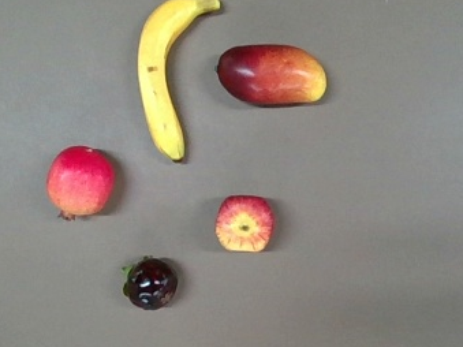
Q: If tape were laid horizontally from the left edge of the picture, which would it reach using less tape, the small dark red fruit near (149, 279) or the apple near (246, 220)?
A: The small dark red fruit
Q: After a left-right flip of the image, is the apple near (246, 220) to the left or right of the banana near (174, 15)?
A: Left
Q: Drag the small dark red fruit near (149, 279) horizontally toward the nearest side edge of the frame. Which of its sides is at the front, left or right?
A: Left
